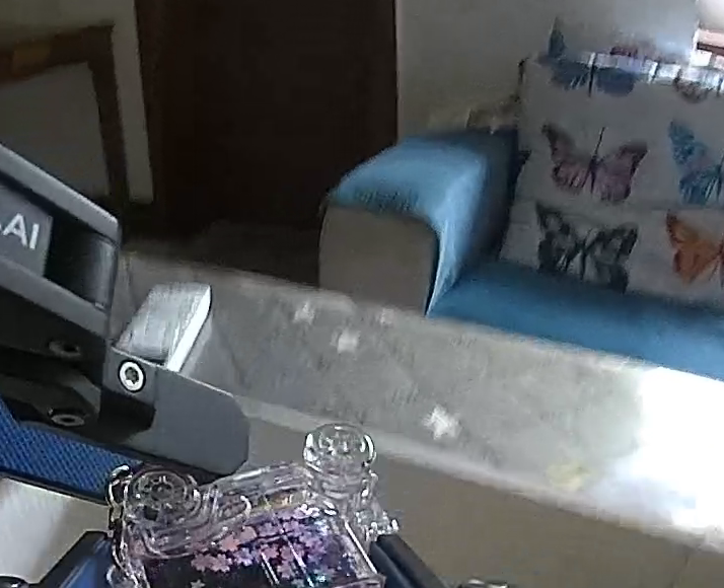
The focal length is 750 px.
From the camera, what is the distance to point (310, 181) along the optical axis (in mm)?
2311

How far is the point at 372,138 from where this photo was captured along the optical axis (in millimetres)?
2047

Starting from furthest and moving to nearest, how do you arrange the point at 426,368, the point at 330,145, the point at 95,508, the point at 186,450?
1. the point at 330,145
2. the point at 426,368
3. the point at 95,508
4. the point at 186,450

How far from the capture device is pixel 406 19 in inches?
73.74

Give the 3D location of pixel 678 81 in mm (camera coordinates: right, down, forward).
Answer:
(638, -427, 1372)

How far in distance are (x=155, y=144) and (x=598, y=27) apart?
56.47 inches

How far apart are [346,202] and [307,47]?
1147 millimetres

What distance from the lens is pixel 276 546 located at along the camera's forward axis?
0.412ft

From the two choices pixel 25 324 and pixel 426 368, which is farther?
pixel 426 368

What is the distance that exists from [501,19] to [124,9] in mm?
1170

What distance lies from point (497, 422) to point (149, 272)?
33.7cm

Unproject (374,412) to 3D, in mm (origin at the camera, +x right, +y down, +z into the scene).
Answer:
(8, 68, 437)

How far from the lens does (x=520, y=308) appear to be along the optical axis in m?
1.294

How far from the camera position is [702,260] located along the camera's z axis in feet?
4.411

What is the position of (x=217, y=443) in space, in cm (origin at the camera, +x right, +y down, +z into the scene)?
(-2.6, 2.7, 13.1)

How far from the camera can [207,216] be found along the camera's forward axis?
2.474 m

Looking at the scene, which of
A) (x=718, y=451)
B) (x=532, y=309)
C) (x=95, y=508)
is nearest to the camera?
(x=95, y=508)

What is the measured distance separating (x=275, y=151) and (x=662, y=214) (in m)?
1.303

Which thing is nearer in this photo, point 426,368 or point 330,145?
point 426,368

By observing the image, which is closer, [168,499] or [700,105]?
[168,499]

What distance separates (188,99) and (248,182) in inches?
13.42

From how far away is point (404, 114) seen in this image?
1968 millimetres

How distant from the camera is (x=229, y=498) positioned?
13.2 cm
